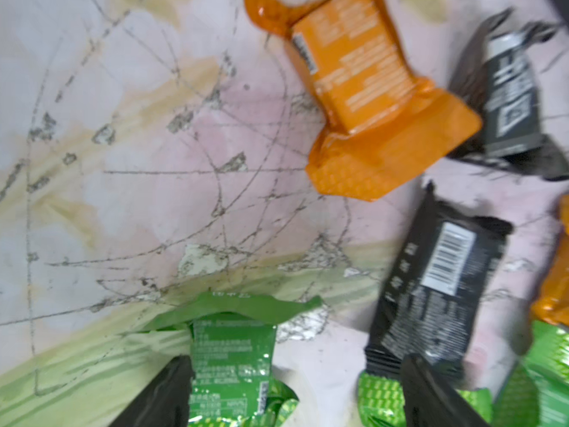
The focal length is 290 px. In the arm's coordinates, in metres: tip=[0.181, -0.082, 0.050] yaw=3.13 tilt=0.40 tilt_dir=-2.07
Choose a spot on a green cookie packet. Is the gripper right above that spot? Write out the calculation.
Green cookie packet: pixel (241, 403)
Where the gripper would land: (281, 317)
Offset right in the image: about -0.018 m
Offset up in the image: about -0.023 m
Image right, in the arm's axes = (cos(yaw), sin(yaw)) = (cos(3.13), sin(3.13)) = (-1.000, 0.012)
Image up, in the arm's axes = (-sin(yaw), cos(yaw)) = (-0.012, -1.000)
Move = offset right * image right + offset up * image up = -0.018 * (-1.000, 0.012) + (-0.023) * (-0.012, -1.000) = (0.018, 0.023) m
Target = tip + move = (0.181, -0.082) + (0.018, 0.023) = (0.199, -0.059) m
Distance to move = sqrt(0.018^2 + 0.023^2) = 0.029 m
Lined up (within 0.02 m)? 0.029 >= 0.02, so no
